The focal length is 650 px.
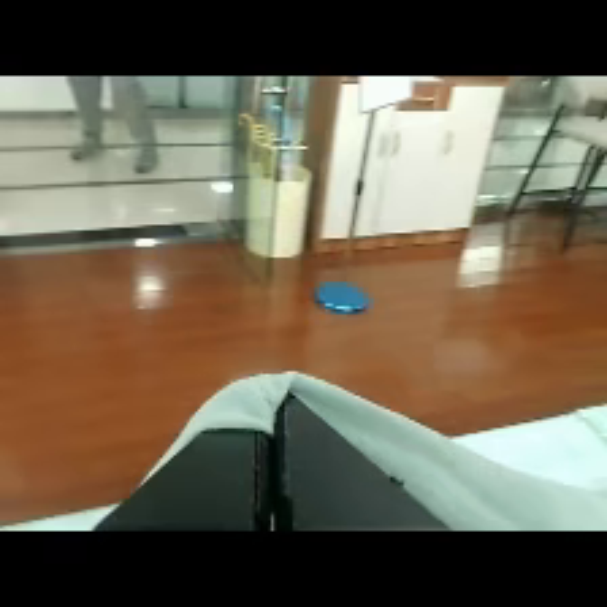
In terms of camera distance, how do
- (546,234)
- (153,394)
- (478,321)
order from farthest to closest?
(546,234) → (478,321) → (153,394)

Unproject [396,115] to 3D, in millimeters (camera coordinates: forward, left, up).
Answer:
(2346, -411, 718)

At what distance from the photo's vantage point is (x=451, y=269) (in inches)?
99.35

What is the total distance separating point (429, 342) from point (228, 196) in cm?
94.7

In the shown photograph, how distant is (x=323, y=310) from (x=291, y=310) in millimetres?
109

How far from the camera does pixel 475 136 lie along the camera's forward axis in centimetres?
253.4

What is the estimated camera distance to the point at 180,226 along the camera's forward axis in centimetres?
244.7

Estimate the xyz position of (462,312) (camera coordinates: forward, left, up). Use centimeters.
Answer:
(223.5, -61.4, 0.3)

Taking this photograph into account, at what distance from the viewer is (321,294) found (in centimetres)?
225.1

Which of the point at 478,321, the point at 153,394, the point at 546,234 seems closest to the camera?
the point at 153,394

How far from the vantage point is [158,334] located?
1.950 metres

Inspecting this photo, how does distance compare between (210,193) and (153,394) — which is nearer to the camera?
(153,394)

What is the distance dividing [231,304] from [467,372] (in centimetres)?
77.2

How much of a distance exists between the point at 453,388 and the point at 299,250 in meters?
0.882

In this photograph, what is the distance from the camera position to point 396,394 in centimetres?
179.3

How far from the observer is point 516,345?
6.834ft

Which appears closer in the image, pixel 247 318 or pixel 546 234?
pixel 247 318

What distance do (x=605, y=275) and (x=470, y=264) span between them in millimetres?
550

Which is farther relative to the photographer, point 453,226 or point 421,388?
point 453,226

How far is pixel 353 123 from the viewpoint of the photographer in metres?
2.294

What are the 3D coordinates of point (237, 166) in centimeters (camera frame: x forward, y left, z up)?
(237.4, 16.7, 53.8)

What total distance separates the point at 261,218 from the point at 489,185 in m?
1.159

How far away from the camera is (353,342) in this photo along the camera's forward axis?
201.1 centimetres
